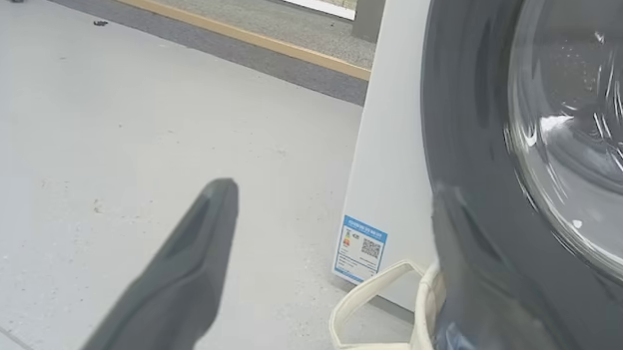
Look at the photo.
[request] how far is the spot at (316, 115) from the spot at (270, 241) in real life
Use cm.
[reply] 49.0 centimeters
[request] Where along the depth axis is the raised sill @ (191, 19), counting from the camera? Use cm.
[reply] 146.1 centimeters
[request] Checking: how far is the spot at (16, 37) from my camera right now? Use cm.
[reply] 145.9 centimeters
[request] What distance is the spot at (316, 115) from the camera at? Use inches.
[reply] 49.6 inches
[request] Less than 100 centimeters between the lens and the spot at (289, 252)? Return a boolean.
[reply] true
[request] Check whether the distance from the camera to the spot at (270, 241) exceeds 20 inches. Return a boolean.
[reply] true
